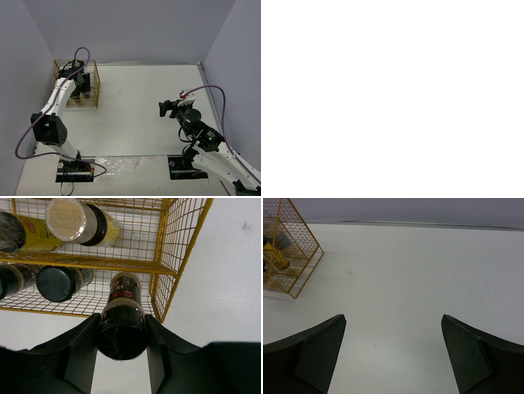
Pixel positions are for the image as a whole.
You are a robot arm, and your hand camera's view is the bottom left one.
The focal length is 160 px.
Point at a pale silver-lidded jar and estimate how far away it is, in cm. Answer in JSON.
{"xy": [71, 214], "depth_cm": 10.4}
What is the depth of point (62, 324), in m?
0.342
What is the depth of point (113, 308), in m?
0.121
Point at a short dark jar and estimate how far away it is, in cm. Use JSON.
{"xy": [122, 300], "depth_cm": 13.0}
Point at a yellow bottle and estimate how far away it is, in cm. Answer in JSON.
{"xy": [36, 237], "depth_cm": 17.5}
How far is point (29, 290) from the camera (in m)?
0.320
